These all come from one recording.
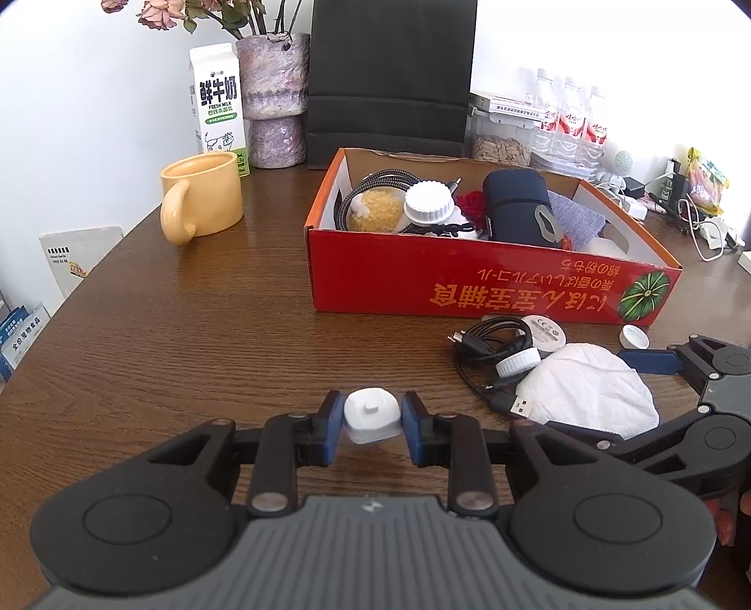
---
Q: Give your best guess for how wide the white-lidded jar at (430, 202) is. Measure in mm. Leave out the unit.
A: 39
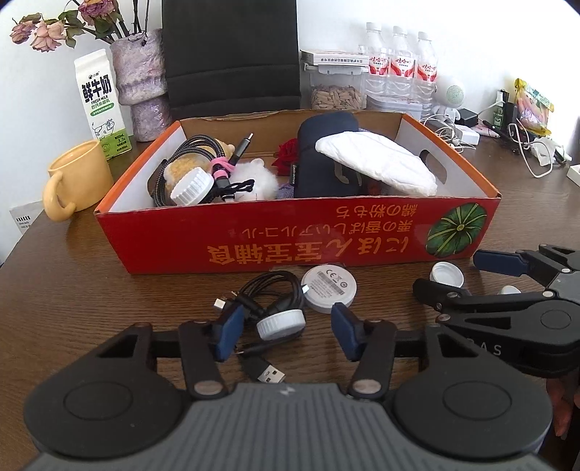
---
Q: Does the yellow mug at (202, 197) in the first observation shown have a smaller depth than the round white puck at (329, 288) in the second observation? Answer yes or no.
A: no
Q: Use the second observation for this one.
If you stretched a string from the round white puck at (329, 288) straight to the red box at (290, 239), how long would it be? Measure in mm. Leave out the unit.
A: 45
